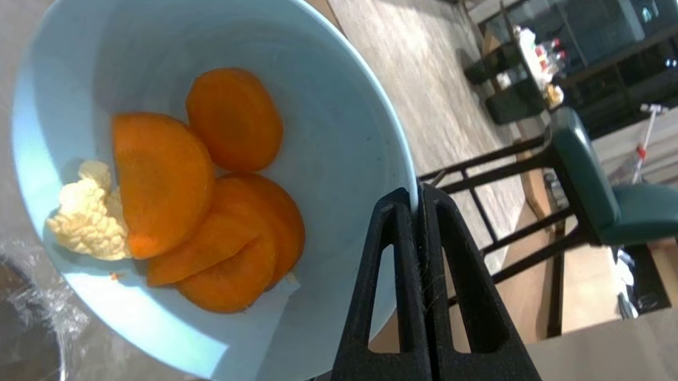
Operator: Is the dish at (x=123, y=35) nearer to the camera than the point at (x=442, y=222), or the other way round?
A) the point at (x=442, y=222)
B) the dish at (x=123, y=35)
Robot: A
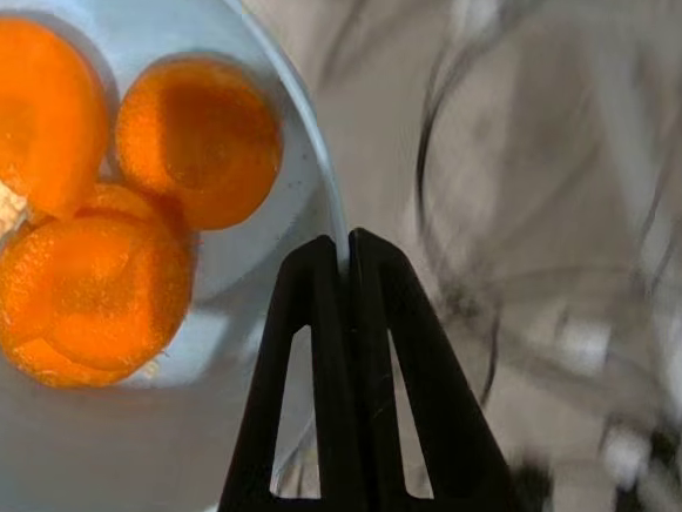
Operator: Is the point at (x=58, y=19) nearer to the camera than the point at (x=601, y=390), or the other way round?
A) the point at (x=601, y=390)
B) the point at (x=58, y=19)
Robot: B
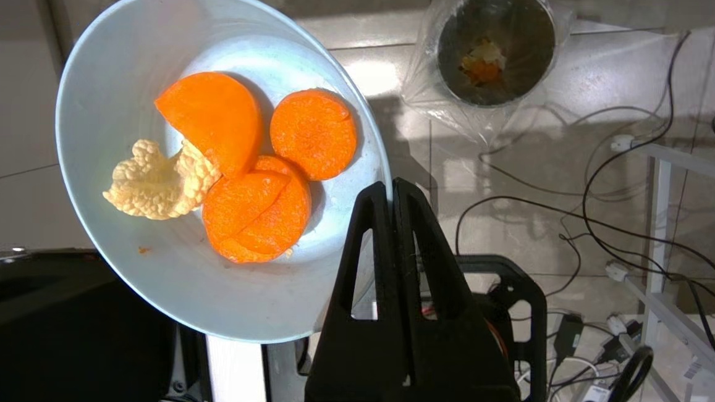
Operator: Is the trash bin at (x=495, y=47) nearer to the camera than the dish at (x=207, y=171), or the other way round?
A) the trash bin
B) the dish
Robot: B
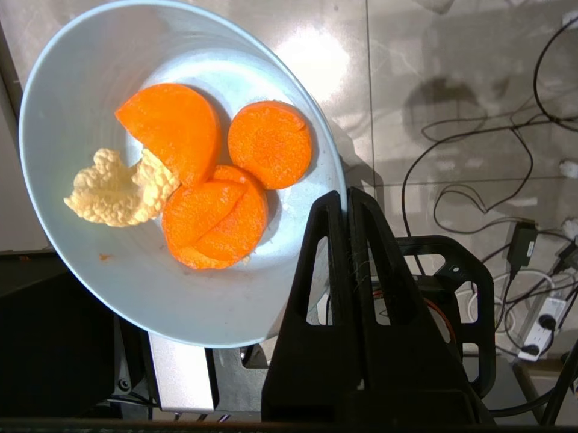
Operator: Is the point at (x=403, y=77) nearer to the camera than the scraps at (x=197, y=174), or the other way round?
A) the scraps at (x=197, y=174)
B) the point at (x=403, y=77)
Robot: A
